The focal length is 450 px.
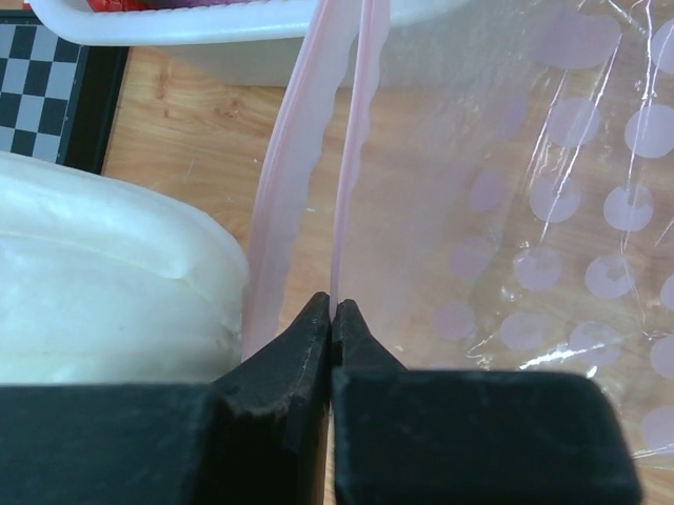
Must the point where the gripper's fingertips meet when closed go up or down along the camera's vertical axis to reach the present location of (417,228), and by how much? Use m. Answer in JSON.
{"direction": "up", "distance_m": 0.033}

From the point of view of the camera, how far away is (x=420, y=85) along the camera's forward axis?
0.299m

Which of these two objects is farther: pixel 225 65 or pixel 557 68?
pixel 225 65

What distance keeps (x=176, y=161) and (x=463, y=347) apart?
0.302 meters

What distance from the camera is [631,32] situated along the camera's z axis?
26.8 cm

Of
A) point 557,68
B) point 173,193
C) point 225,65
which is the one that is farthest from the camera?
point 173,193

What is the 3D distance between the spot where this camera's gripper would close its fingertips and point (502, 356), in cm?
17.9

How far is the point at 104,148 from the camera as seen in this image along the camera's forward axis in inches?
18.11

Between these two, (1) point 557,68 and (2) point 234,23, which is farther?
(1) point 557,68

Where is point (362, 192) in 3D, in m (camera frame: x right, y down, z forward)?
(0.018, -0.041, 0.309)

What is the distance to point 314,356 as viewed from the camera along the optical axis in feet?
0.312

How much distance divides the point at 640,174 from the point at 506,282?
10.3 cm

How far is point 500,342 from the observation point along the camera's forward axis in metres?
0.285

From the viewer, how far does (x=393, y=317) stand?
0.303 meters

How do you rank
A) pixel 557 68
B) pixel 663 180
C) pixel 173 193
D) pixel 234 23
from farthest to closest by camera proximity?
pixel 173 193 > pixel 557 68 > pixel 663 180 > pixel 234 23

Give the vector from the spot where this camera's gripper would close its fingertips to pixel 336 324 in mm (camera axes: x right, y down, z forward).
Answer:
(1, 2, -32)

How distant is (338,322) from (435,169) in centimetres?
20.8

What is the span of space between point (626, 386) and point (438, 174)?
173mm

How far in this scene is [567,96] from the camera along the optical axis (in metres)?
0.282

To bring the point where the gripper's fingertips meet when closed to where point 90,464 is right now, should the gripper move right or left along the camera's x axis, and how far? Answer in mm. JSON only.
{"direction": "left", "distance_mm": 16}

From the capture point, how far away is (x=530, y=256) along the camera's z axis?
11.16 inches

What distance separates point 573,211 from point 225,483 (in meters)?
0.286

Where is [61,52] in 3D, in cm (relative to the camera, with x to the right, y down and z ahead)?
(-26.7, -19.5, 44.3)

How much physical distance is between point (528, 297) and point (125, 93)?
42.0 centimetres

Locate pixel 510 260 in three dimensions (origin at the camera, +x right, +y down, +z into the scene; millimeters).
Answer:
(112, 5, 287)

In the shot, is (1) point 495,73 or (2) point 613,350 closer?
(2) point 613,350

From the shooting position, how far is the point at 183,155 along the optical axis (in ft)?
1.372
